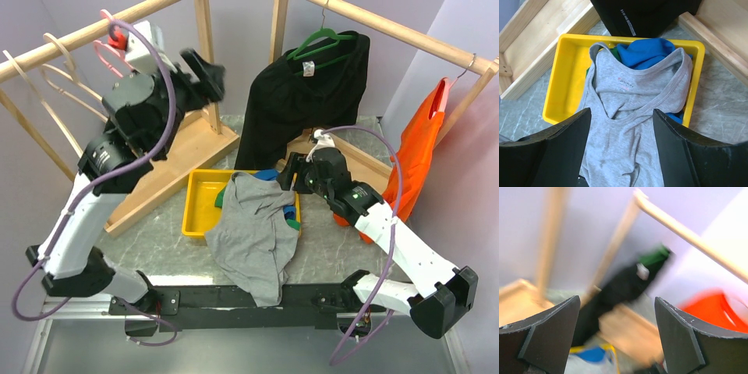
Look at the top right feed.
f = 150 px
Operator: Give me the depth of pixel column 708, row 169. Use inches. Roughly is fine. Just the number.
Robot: 2
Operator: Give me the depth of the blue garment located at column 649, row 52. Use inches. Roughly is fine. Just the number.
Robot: 11
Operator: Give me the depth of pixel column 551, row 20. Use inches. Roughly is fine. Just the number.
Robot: 21
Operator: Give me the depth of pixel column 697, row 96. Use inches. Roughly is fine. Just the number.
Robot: 13
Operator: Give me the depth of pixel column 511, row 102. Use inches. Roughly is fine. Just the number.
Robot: 23
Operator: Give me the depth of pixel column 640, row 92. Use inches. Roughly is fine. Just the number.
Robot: 11
